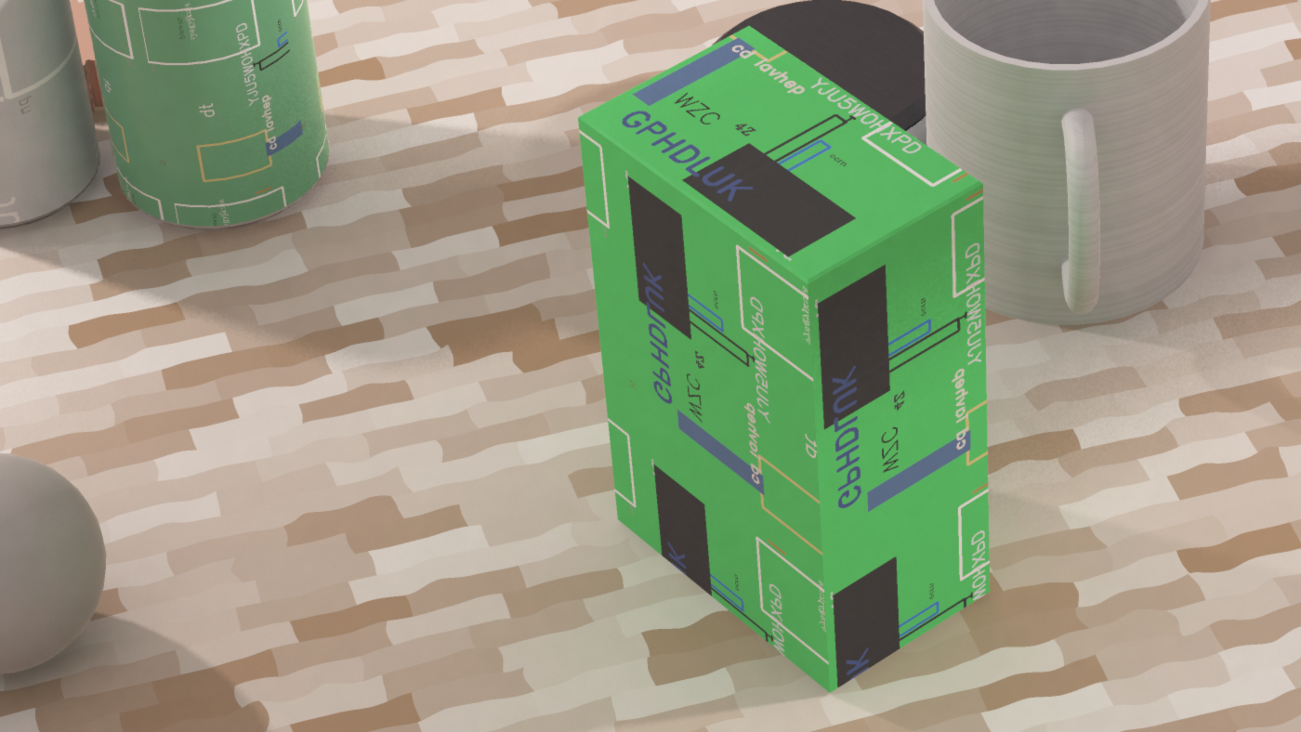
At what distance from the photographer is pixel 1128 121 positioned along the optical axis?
49.99 inches

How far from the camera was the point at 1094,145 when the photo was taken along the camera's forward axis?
4.102 feet

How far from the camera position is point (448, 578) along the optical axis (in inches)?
49.22

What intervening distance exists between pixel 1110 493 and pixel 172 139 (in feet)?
1.12

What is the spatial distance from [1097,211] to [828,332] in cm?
16.7

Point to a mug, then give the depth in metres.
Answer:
[1075,146], 1.248 metres

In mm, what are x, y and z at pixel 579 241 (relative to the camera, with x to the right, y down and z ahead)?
(-24, -42, 1371)

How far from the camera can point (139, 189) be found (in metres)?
1.39

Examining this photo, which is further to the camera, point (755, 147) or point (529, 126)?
point (529, 126)

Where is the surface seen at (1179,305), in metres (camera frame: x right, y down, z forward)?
(0.174, -0.020, 1.325)

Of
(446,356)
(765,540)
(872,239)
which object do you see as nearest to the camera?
(872,239)

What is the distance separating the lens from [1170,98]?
1.27 metres

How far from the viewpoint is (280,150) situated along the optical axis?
1.37m

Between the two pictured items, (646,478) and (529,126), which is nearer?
(646,478)

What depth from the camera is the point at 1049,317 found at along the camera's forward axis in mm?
1320

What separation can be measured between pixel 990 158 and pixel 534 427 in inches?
6.68

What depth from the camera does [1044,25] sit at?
4.431 ft
